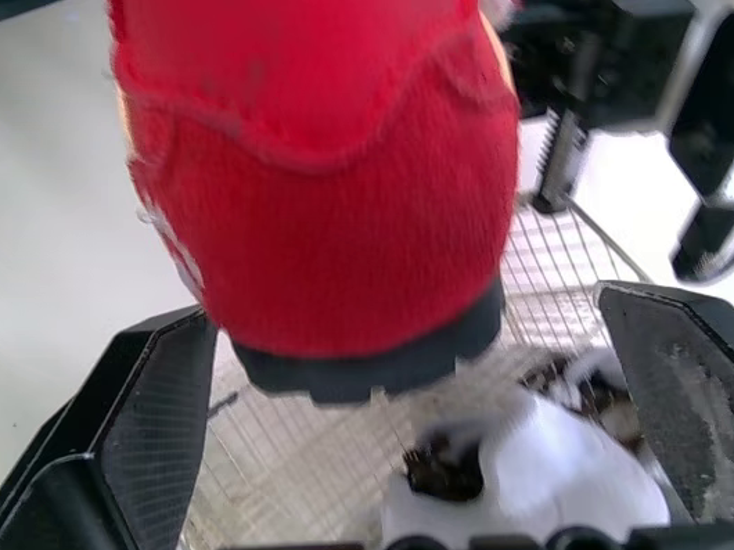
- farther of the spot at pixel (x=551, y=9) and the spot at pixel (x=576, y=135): the spot at pixel (x=576, y=135)
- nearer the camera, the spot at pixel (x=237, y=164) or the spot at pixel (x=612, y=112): the spot at pixel (x=237, y=164)
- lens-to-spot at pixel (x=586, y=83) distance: 15.5 cm
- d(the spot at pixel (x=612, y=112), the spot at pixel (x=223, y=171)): 13.5 cm
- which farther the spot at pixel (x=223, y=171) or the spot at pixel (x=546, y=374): the spot at pixel (x=546, y=374)
